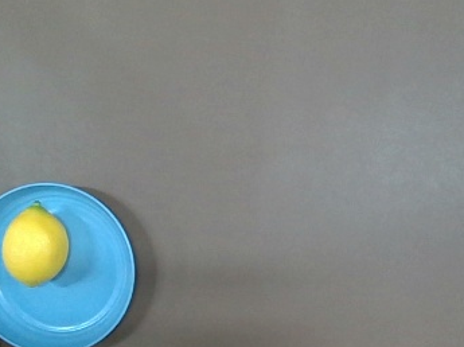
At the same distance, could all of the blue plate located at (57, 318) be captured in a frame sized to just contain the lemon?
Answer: no
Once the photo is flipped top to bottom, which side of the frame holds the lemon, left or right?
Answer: left
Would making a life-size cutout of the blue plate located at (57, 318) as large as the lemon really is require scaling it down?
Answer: yes
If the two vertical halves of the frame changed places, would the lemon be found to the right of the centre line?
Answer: yes
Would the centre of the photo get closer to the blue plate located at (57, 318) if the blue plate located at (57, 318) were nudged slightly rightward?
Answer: yes
